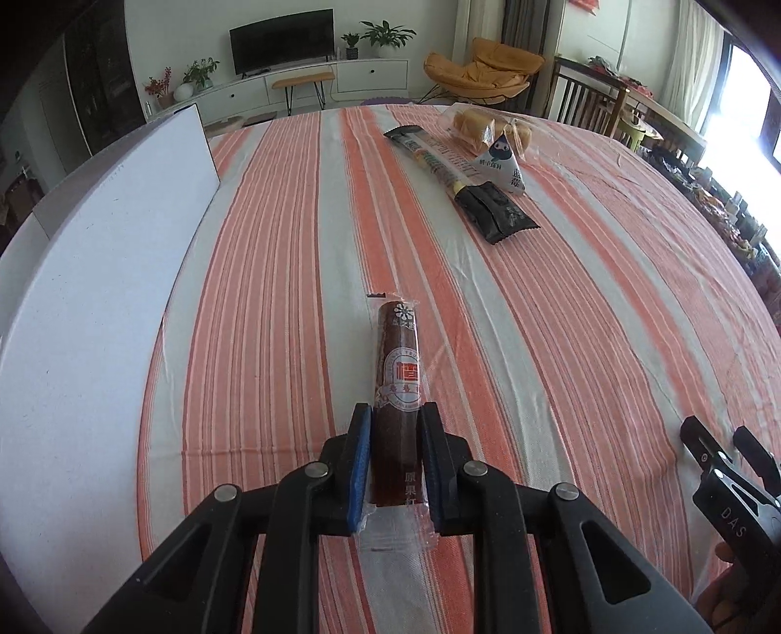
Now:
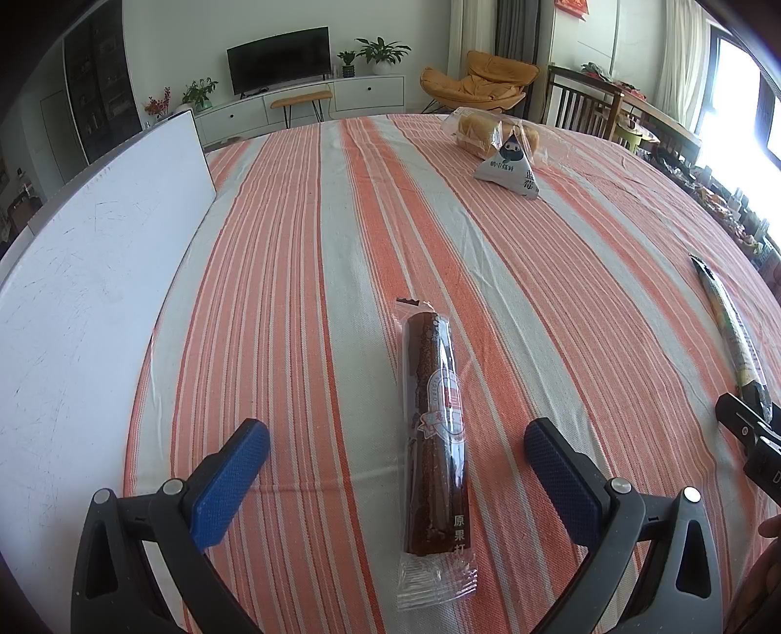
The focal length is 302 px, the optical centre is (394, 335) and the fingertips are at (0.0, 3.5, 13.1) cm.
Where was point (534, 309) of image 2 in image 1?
[507, 302]
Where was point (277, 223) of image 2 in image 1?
[278, 214]
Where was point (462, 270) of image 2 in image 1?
[443, 264]
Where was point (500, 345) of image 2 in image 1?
[471, 333]
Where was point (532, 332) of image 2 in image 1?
[503, 323]
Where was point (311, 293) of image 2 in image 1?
[308, 282]
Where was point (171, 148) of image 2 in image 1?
[178, 142]
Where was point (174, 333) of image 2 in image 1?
[184, 315]
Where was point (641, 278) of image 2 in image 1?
[618, 278]
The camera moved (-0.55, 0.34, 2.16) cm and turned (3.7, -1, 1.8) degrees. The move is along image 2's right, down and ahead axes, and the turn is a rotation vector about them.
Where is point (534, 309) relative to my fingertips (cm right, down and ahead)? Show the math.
Same point in image 1: (507, 302)
Lens distortion: too large to triangulate
Depth ≈ 15.1 cm
Right of the camera ≈ 7.6 cm
Down from the camera ≈ -1.4 cm
Offset = (right, down, depth) - fingertips = (7.6, -1.4, 15.1) - (0.0, 3.5, 13.1) = (7.6, -4.9, 2.0) cm
Between the fingers? no
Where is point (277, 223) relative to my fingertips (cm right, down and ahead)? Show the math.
Same point in image 1: (278, 214)
Lens distortion: too large to triangulate
Depth ≈ 20.3 cm
Right of the camera ≈ -8.7 cm
Down from the camera ≈ -8.4 cm
Offset = (right, down, depth) - fingertips = (-8.7, -8.4, 20.3) - (0.0, 3.5, 13.1) = (-8.7, -11.9, 7.2) cm
Between the fingers? no
